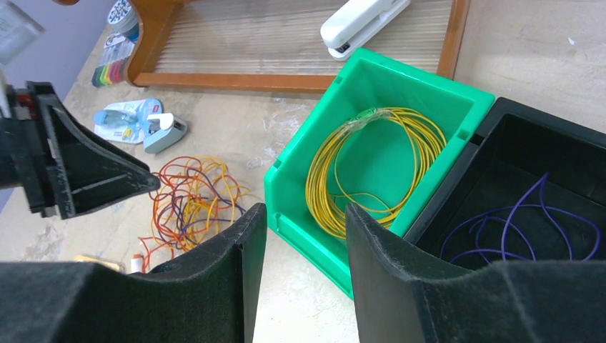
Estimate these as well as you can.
How far is the spot at pixel (x=254, y=45) from where the picture was taken in cm?
approximately 44.8cm
Work out how far the spot at pixel (x=432, y=233) is from the camera's viewpoint. Report lengths in cm.
approximately 22.7cm
what is distance of the spot at pixel (x=28, y=138) to the camera
Report lengths in cm.
approximately 22.3cm
The spot at pixel (x=364, y=161) — depth in cm?
approximately 31.6cm
Estimate, in the real 3D scene, the distance from the spot at pixel (x=364, y=161) to the spot at pixel (x=587, y=252). Report lengths in cm.
approximately 18.7cm
How far off is the spot at pixel (x=126, y=167) from the spot at pixel (x=245, y=255) in cm?
approximately 23.9cm
distance camera the spot at pixel (x=587, y=252)
Report lengths in cm.
approximately 22.2cm
Would the spot at pixel (x=245, y=255) be more than 6cm from the camera in this shot? Reply YES or NO.
YES
